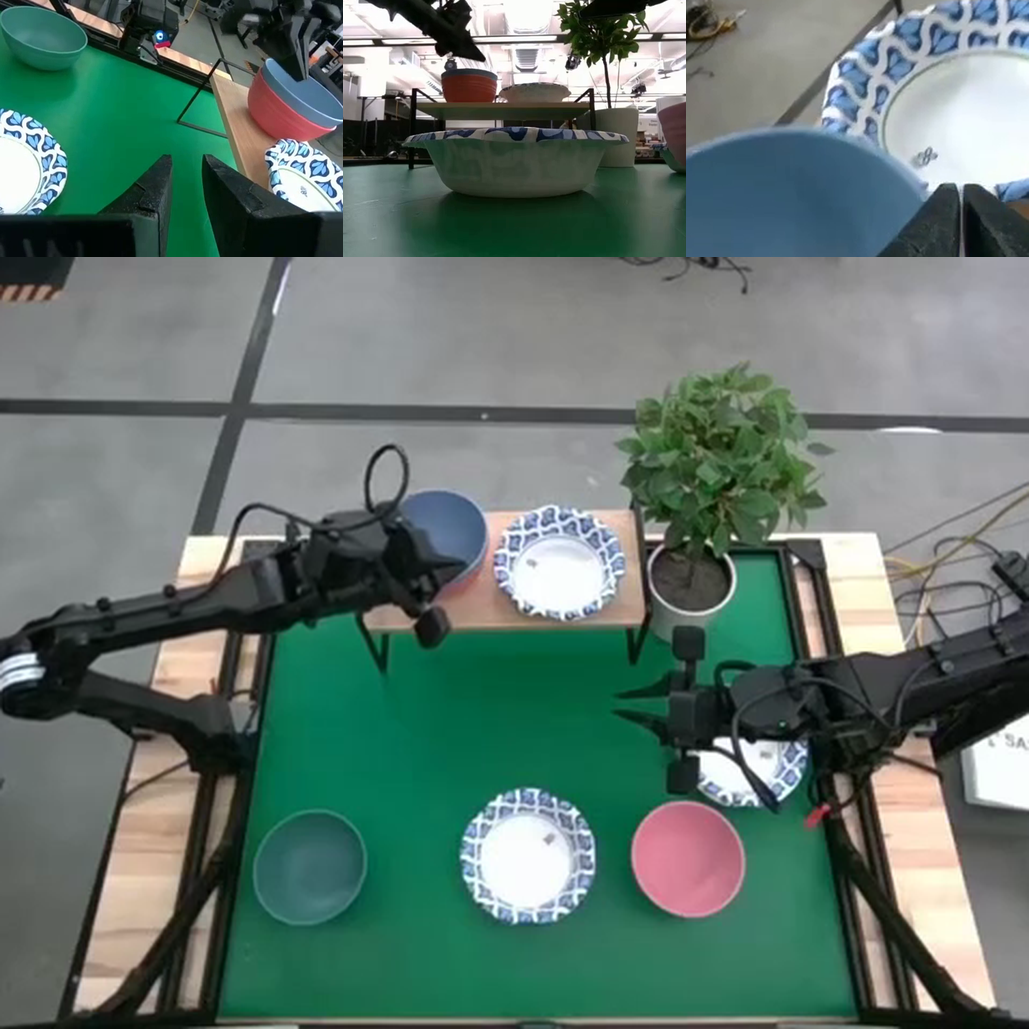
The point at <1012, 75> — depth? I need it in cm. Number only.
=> 28.4
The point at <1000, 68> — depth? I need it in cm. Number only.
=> 28.6
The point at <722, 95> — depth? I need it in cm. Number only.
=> 208.7
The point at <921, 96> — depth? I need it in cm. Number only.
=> 29.5
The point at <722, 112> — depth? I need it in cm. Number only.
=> 198.8
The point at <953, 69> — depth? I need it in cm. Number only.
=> 29.4
